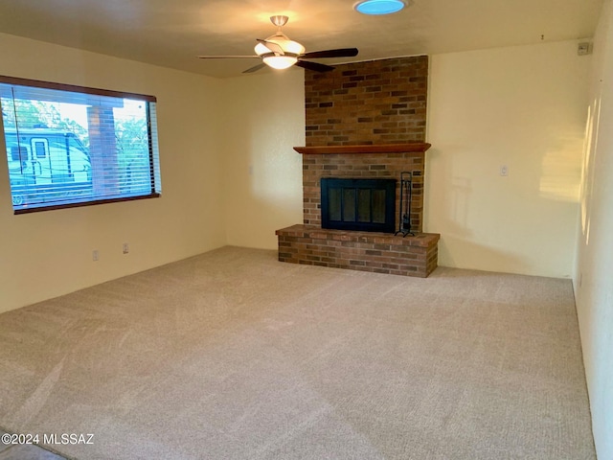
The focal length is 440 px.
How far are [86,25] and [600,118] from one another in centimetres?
384

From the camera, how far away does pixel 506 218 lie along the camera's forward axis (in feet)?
15.6

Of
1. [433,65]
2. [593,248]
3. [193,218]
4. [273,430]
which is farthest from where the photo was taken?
[193,218]

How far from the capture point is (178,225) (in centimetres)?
563

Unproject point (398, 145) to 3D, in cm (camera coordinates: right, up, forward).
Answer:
(102, 94, 489)

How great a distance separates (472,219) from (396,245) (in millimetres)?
931

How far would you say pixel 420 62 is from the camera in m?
4.87

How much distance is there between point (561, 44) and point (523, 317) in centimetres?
270

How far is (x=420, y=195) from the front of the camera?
5043 mm

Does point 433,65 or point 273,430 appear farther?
point 433,65

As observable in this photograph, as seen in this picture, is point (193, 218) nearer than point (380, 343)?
No

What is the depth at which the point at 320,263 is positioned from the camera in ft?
17.1

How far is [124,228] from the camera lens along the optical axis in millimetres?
4922

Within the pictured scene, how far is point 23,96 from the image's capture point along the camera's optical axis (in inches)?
153

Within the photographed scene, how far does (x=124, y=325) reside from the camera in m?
3.48

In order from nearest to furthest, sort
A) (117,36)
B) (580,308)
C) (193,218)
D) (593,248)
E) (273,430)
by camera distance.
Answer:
(273,430), (593,248), (580,308), (117,36), (193,218)

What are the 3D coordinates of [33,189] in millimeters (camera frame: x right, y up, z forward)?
(-2480, 369, 4023)

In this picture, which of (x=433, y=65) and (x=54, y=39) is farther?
(x=433, y=65)

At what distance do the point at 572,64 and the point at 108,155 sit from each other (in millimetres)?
4740

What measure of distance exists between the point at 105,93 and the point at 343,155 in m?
2.69

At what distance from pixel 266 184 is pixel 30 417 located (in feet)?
13.9

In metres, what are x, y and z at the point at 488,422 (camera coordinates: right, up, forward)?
(0.90, -0.94, 2.18)

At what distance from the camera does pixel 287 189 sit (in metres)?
5.94
